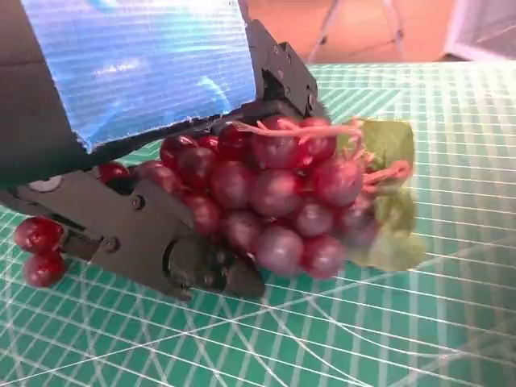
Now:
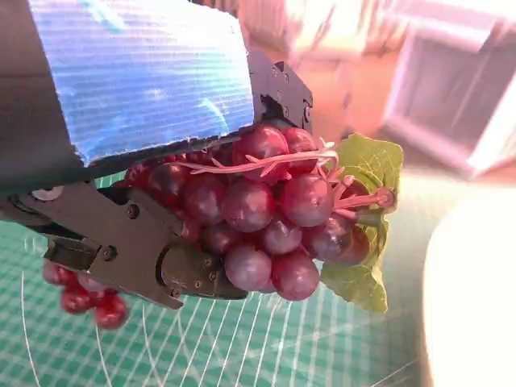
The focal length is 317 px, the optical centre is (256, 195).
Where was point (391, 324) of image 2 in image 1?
[475, 260]
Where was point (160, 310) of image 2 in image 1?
hidden
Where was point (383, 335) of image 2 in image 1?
[462, 277]
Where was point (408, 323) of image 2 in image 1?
[504, 257]
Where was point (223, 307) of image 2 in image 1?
hidden
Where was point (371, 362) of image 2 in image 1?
[443, 319]
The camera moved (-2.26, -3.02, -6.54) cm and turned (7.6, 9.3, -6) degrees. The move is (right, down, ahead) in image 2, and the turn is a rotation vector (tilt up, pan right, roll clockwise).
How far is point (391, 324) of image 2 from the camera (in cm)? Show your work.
In image 1: (475, 260)
Lens distortion: small
Corrected for the turn = (475, 260) rotated by (-7.6, -9.3, 6) degrees = (403, 316)
Shift in x = 403 - 391 = 12 px
Pixels from centre = 403 - 256 = 147 px
Depth = (focal length * move right - pixels from centre * move ahead) / shift = (317 * (-2.26) - 147 * (-6.54)) / 12 = (-716.42 - (-961.38)) / 12 = 244.96 / 12 = 20.4 cm
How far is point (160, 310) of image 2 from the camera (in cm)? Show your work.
In image 1: hidden, so can't triangulate
Estimated depth ~ 19.9 cm
